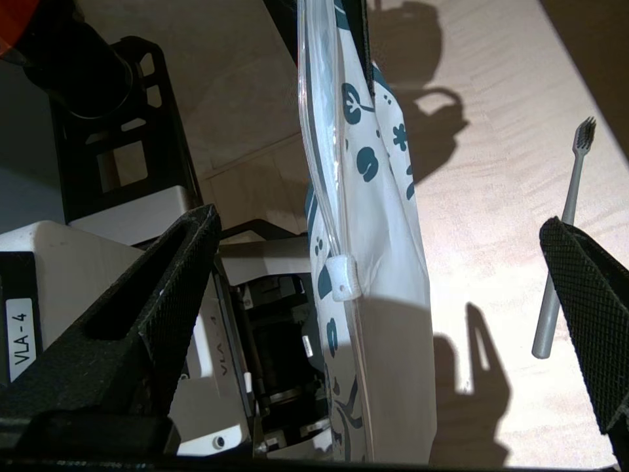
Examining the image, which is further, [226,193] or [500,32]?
[226,193]

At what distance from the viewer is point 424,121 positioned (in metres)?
0.339

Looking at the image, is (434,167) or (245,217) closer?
(434,167)

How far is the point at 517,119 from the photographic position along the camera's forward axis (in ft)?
1.049

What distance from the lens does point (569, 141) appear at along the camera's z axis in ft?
1.004

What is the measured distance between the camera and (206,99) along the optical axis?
1350 millimetres

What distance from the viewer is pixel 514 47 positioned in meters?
0.335

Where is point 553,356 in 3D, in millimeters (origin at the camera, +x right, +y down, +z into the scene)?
(163, 82, 275)

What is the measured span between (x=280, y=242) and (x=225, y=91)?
66.8 cm

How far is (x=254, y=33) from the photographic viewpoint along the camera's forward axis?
1.354 metres

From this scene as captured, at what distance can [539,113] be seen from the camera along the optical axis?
0.317 metres

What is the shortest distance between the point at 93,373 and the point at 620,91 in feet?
1.255

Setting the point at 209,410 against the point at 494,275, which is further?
the point at 209,410

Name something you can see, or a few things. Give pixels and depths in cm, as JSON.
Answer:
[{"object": "toothbrush", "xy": [546, 324], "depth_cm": 27.6}]

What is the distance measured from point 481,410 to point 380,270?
21.7 centimetres

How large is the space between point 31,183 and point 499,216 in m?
1.091

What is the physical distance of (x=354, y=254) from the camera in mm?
109

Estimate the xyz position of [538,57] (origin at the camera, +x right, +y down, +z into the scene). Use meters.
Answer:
(0.181, -0.144, 0.328)
